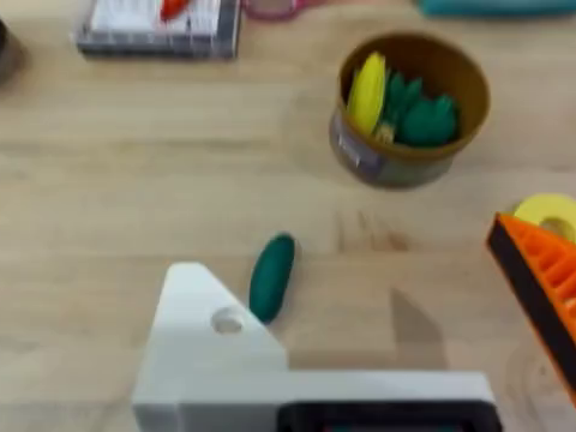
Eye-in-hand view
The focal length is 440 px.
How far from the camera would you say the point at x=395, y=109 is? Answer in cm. 44.0 cm
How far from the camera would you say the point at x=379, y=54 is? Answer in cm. 44.5 cm
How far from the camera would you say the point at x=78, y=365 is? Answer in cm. 40.6 cm
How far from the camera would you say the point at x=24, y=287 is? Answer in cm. 43.8 cm
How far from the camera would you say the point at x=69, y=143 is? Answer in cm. 50.7 cm
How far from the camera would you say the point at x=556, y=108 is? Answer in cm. 51.5 cm
